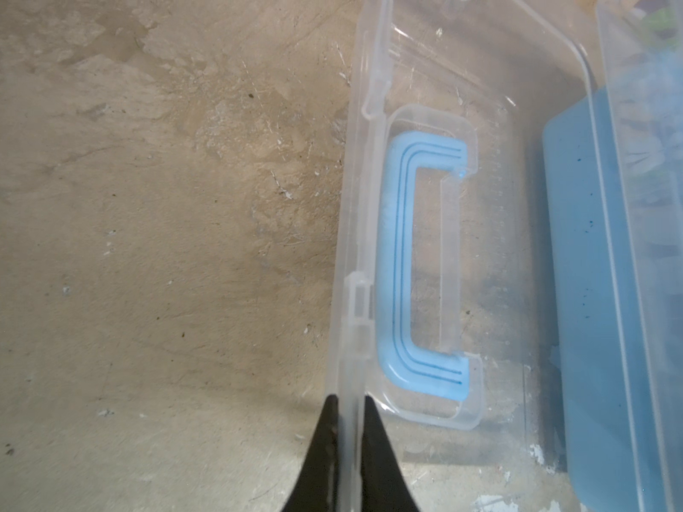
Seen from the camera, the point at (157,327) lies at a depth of 5 inches.
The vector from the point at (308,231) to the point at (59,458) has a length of 5 inches.
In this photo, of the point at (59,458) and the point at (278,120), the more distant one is the point at (278,120).
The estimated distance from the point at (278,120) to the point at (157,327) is 5 inches.
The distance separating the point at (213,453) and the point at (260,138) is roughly 6 inches.
